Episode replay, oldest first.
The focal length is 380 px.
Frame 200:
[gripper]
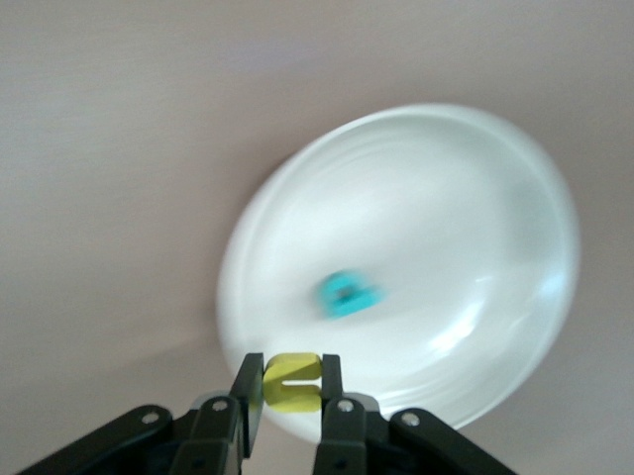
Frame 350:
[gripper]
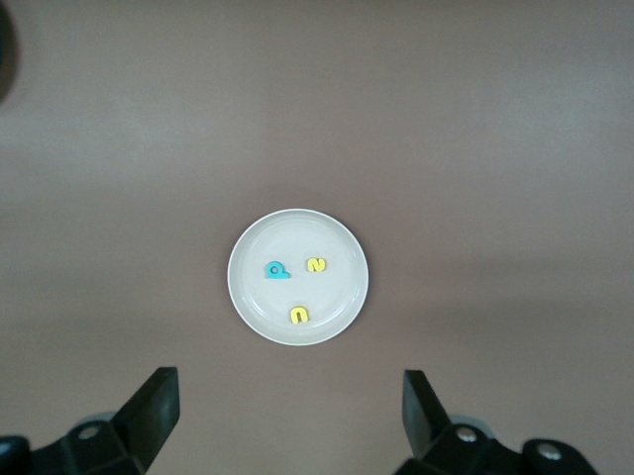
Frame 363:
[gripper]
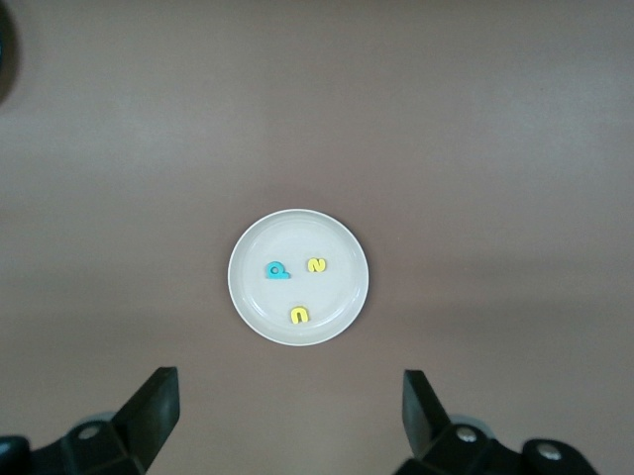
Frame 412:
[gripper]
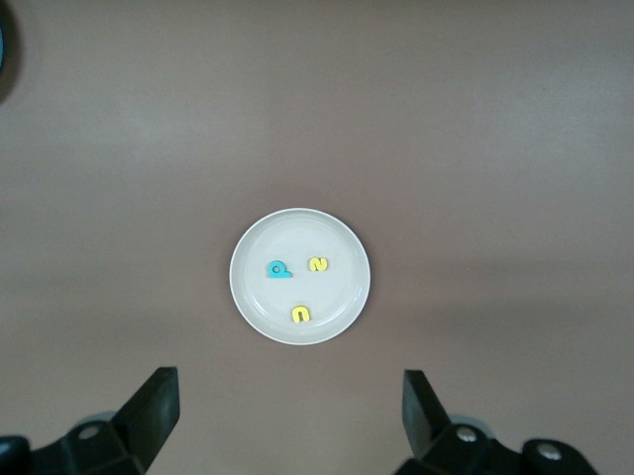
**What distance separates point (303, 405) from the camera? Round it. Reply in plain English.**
That's 59 cm.

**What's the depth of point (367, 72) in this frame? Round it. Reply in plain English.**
Close to 52 cm.

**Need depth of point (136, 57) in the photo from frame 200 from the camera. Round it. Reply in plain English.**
It's about 18 cm away.

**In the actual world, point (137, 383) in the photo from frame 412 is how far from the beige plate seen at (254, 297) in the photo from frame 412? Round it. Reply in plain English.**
Straight line: 24 cm.

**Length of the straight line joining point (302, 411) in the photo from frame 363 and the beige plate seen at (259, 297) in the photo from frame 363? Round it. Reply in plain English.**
Best guess: 20 cm.

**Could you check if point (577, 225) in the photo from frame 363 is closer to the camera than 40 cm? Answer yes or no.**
no

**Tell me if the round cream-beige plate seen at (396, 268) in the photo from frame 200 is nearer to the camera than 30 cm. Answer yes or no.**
yes

